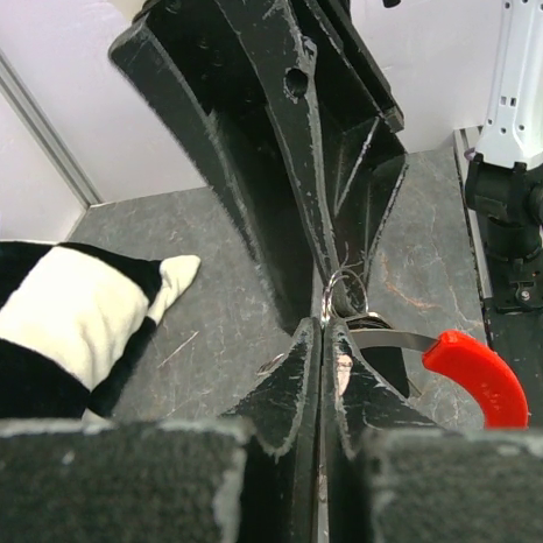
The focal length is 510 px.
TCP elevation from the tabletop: 36.7 centimetres
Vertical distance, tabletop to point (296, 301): 35.3 centimetres
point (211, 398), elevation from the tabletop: 0.0 centimetres
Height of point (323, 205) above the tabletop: 38.4 centimetres
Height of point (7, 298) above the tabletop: 16.8 centimetres
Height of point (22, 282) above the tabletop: 16.5 centimetres
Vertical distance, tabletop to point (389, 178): 36.2 centimetres
